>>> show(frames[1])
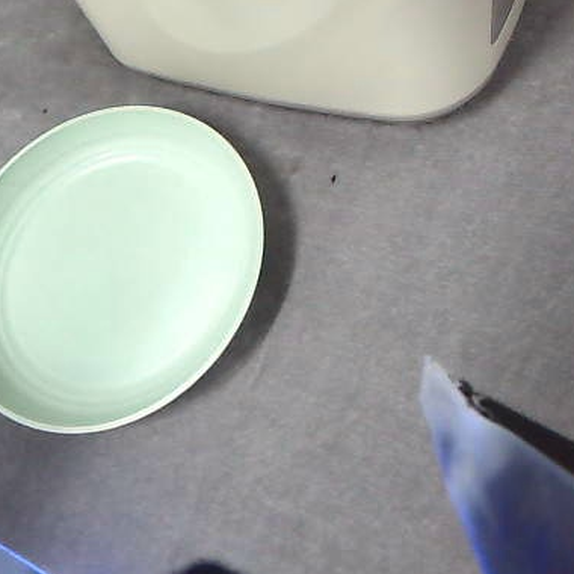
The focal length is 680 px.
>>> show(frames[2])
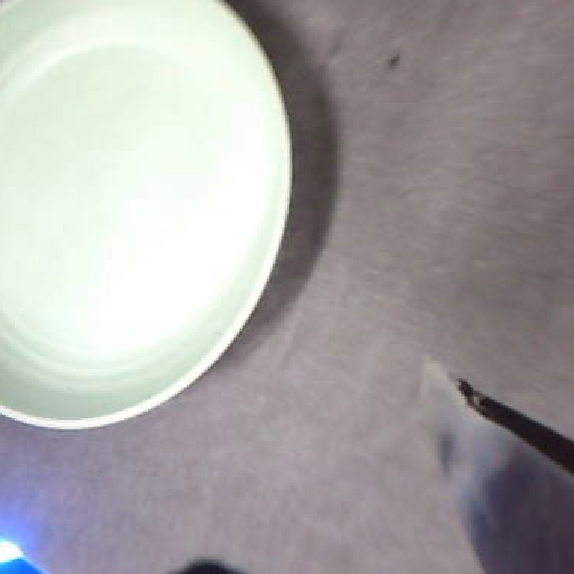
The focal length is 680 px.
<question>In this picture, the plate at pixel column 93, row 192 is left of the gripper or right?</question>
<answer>left</answer>
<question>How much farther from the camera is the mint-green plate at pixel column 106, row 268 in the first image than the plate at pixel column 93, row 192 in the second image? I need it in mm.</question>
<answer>99 millimetres</answer>
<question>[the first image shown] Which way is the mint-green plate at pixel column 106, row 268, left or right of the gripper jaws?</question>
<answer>left</answer>
